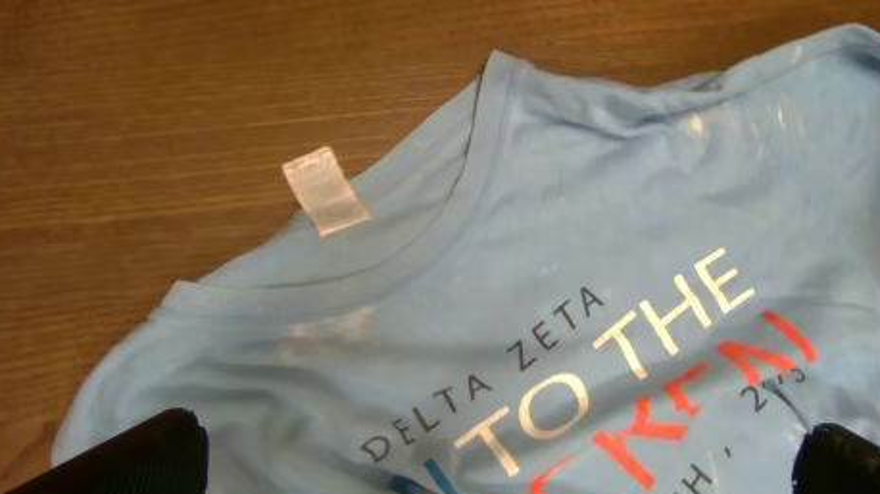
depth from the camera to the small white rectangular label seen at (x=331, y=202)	32.2 centimeters
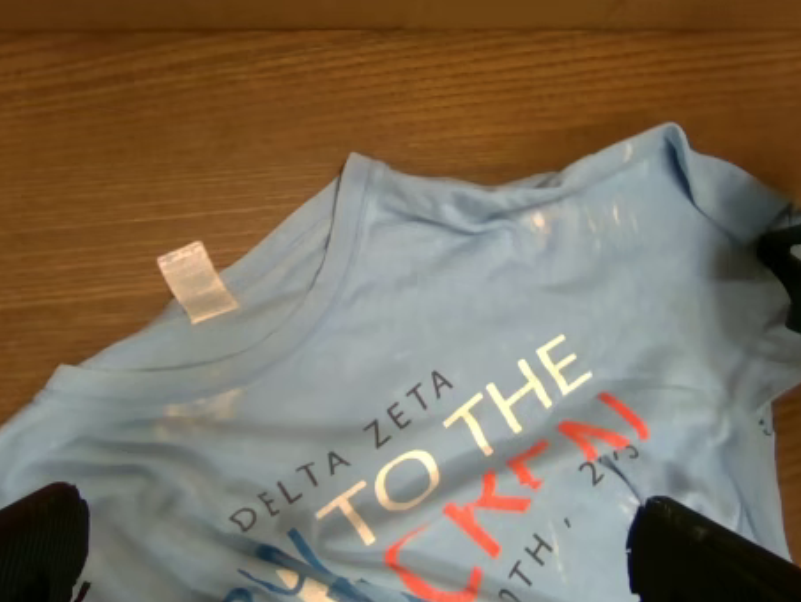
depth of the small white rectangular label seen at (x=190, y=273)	32.4 centimeters
